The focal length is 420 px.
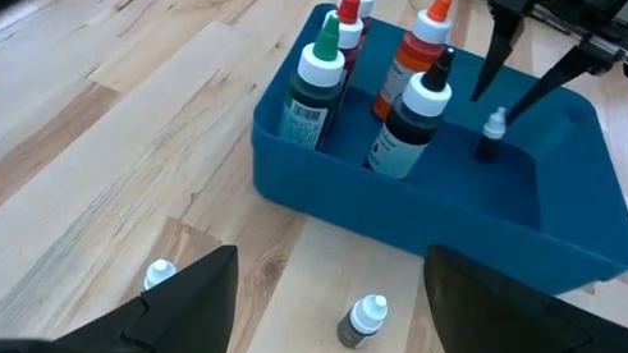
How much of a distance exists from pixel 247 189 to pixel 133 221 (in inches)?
3.23

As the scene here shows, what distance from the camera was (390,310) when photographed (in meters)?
0.270

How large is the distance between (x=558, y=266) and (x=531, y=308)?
0.710 feet

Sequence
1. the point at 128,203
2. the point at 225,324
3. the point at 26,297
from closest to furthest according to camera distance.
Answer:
the point at 225,324
the point at 26,297
the point at 128,203

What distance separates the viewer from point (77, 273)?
0.768 ft

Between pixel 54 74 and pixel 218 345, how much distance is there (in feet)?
1.101

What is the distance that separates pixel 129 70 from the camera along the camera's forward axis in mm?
358

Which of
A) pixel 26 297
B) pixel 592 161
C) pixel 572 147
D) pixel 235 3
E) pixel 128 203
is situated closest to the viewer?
pixel 26 297

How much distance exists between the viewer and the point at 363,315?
0.226 meters

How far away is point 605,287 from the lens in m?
0.332

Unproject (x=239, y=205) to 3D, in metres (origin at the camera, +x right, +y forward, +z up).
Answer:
(-0.053, 0.294, -0.021)

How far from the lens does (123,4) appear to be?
1.383 feet

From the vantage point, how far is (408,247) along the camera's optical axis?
28.7 cm

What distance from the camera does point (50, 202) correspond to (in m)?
0.258

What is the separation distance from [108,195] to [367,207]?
0.173 m

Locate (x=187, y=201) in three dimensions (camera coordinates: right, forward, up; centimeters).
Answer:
(-8.9, 28.5, -1.7)

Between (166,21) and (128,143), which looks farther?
(166,21)

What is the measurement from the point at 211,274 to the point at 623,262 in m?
0.270

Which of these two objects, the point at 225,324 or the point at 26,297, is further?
the point at 26,297

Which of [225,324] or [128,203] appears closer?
[225,324]

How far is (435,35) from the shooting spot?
1.072ft

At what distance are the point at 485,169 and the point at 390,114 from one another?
0.512 feet

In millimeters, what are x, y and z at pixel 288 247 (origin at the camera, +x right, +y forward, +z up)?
(-18, 281, -49)
